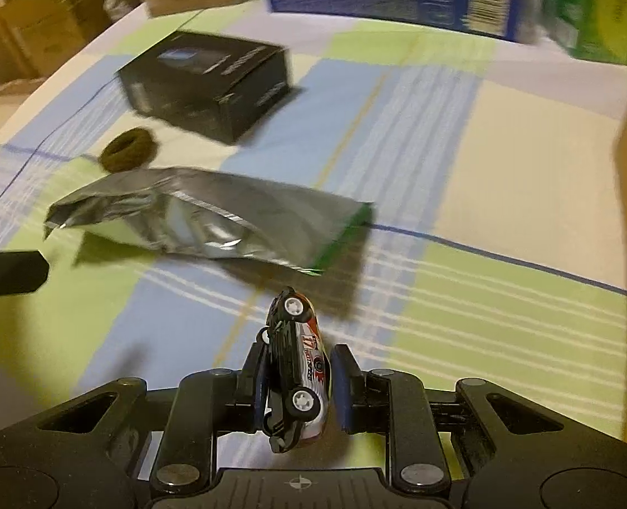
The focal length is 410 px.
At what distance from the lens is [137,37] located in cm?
44.5

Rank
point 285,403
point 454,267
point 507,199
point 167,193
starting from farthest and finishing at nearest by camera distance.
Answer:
point 507,199 → point 454,267 → point 167,193 → point 285,403

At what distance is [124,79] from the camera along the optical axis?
11.83 inches

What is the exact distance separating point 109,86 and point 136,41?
103mm

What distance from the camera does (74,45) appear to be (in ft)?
3.05

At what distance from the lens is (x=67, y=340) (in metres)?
0.21

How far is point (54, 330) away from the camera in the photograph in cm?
21.7

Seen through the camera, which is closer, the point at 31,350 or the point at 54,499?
the point at 54,499

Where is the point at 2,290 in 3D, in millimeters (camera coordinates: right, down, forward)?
(-125, 14, 134)

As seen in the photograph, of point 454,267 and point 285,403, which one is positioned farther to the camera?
point 454,267

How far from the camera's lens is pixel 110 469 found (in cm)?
5.4

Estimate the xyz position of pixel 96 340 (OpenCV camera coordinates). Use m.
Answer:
(-0.123, 0.049, 0.211)

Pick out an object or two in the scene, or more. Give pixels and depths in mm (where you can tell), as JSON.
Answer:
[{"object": "black box", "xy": [206, 85], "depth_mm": 267}, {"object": "silver foil pouch", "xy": [212, 227], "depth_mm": 196}, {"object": "brown hair ring", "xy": [130, 150]}, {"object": "toy car", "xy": [297, 371], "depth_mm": 129}, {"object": "checked tablecloth", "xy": [496, 316], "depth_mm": 195}]

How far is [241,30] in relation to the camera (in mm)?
407

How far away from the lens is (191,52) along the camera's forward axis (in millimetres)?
297

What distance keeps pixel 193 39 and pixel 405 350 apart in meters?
0.29

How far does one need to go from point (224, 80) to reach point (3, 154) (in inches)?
10.98

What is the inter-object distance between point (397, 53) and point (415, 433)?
1.145 ft
